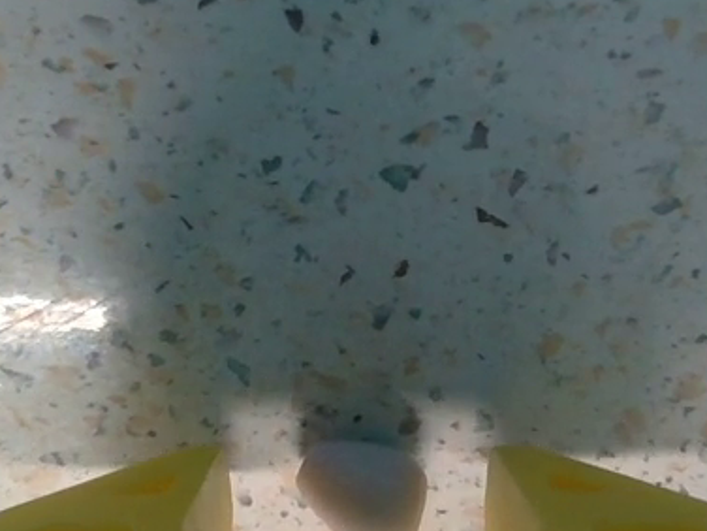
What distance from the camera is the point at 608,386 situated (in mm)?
96

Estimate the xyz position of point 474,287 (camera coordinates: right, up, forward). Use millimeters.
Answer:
(15, -3, 90)

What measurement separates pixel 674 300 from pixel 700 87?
0.086 ft

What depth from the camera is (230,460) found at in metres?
0.101

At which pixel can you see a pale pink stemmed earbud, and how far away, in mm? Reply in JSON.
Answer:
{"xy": [363, 503], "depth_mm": 93}

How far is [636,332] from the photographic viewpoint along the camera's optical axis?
9.3 centimetres

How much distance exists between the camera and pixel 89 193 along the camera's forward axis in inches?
3.32

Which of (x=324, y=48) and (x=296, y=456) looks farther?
(x=296, y=456)

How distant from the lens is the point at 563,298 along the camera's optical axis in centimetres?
9.1

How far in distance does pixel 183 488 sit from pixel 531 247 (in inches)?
1.88

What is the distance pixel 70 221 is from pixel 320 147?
0.101ft

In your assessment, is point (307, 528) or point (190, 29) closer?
point (190, 29)

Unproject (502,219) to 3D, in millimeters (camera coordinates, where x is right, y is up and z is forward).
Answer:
(17, 5, 86)

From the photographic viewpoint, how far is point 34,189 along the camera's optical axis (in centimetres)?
8.4

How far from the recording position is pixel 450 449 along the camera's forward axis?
10.0cm

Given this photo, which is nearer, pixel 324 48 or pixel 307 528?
pixel 324 48

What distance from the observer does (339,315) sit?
92 millimetres

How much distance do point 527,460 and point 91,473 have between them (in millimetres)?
58
